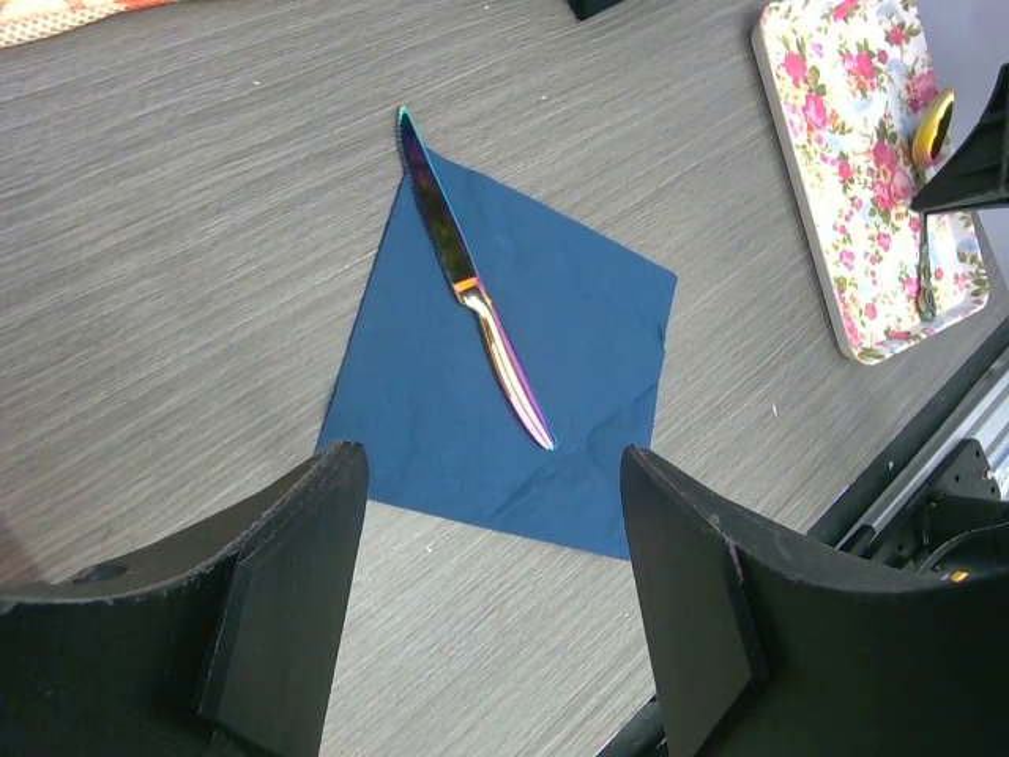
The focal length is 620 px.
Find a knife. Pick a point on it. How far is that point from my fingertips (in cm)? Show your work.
Where the fingertips would meet: pixel (492, 457), depth: about 14.9 cm
Knife: pixel (435, 212), depth: about 35.5 cm
Forward = object depth - fingertip depth = 35.5 - 14.9 = 20.6 cm
Right of the fingertips: about -3.7 cm
Down from the fingertips: about -11.5 cm
Straight-line distance = sqrt(forward^2 + right^2 + down^2) = sqrt(20.6^2 + (-3.7)^2 + (-11.5)^2) = 23.9 cm
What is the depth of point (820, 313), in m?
0.497
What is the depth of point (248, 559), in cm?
8.0
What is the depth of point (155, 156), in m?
0.299
